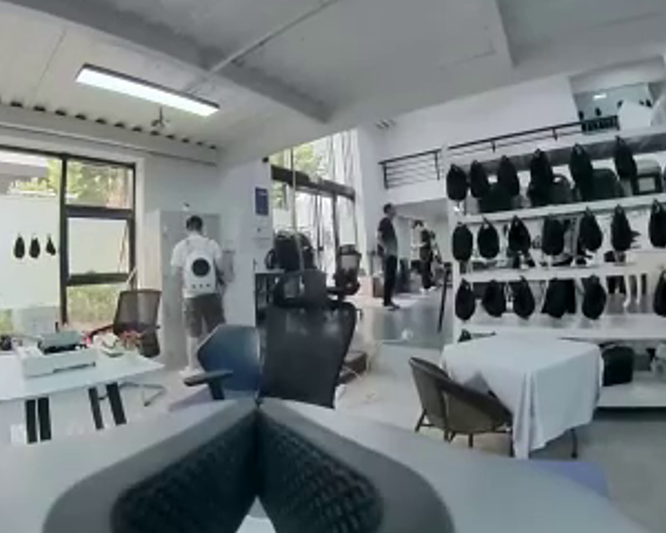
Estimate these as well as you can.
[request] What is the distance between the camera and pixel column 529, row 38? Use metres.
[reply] 2.38 m.
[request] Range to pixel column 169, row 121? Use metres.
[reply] 3.35 m.
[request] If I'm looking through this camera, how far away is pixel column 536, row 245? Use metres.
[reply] 2.22 m.
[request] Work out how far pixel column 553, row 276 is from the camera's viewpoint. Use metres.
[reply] 2.15 m.
